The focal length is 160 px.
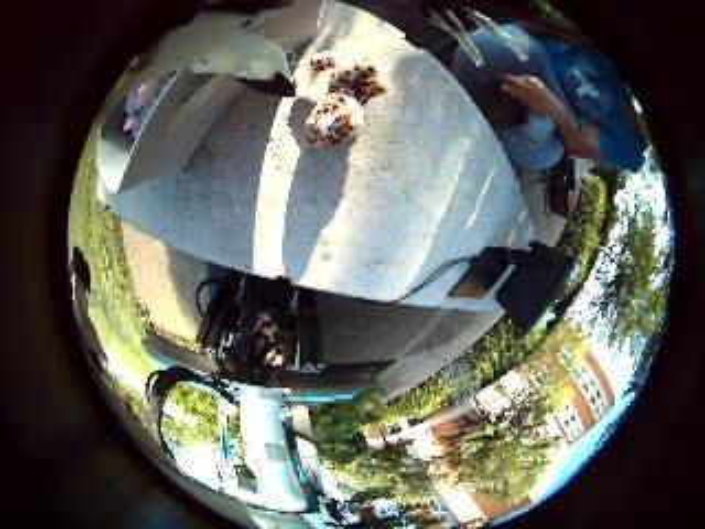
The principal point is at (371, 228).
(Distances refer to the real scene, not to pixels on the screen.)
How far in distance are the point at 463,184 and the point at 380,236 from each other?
254 millimetres

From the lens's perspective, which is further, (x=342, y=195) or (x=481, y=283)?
(x=481, y=283)

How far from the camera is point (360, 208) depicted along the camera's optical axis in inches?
12.59

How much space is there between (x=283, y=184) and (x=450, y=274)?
560mm

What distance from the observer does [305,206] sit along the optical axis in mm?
284

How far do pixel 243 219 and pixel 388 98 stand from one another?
1.118 ft

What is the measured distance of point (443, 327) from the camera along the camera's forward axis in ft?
6.654

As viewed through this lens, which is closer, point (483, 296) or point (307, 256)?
point (307, 256)

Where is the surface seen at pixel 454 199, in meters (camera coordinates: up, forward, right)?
(0.113, 0.382, 0.219)

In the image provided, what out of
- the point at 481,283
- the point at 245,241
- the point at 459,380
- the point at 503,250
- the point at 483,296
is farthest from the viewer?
the point at 459,380

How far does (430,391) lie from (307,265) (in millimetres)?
5557

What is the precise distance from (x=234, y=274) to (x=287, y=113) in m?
0.432

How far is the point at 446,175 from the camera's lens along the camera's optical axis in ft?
1.118

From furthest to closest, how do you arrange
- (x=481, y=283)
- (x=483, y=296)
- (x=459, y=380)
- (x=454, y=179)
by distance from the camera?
(x=459, y=380)
(x=483, y=296)
(x=481, y=283)
(x=454, y=179)

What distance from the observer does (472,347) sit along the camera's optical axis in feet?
11.529

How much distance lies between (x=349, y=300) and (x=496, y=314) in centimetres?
350.4

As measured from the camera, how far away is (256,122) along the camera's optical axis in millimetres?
186

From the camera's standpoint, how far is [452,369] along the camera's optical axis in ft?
11.424

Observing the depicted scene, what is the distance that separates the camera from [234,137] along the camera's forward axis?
184 mm

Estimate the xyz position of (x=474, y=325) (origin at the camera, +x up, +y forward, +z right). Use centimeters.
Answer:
(-150.2, 256.0, 198.0)

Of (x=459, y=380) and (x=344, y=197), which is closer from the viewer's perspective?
(x=344, y=197)

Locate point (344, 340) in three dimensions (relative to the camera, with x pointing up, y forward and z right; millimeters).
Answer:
(-918, 1445, -226)

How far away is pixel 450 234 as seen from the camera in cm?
43.7
